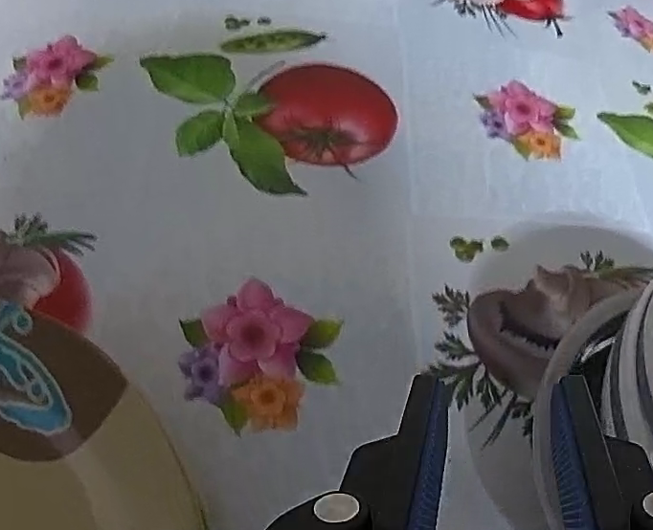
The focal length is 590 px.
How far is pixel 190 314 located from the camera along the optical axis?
21.2 centimetres

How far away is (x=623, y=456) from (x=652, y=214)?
220 mm

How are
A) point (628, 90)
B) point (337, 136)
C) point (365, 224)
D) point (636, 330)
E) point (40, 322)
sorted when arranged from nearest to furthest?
point (636, 330) → point (40, 322) → point (365, 224) → point (337, 136) → point (628, 90)

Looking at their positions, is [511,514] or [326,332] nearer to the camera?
[511,514]

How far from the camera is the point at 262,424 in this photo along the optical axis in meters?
0.194

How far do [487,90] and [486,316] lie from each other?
0.133m

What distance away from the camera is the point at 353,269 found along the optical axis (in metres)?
0.228

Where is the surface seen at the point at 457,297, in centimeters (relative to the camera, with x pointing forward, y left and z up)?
(22.7, -5.1, -1.3)

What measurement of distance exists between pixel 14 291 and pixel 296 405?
11.8 centimetres

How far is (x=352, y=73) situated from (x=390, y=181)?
0.229ft

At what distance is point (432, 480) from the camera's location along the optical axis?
91 millimetres

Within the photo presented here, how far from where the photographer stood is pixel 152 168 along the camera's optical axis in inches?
9.52

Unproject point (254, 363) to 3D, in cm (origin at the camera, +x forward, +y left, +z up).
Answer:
(20.5, 2.6, -3.4)

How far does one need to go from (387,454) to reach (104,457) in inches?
3.95

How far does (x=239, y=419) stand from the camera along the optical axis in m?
0.195

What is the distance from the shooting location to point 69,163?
23.9 cm

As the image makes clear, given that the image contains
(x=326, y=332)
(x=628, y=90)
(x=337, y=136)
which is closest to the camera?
(x=326, y=332)

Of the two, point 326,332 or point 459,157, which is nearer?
point 326,332

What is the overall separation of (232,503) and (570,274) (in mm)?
166

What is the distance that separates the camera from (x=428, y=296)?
226mm

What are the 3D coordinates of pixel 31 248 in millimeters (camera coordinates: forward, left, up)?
(217, 121, 5)

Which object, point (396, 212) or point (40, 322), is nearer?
point (40, 322)

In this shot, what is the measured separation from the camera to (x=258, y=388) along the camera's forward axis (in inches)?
7.91
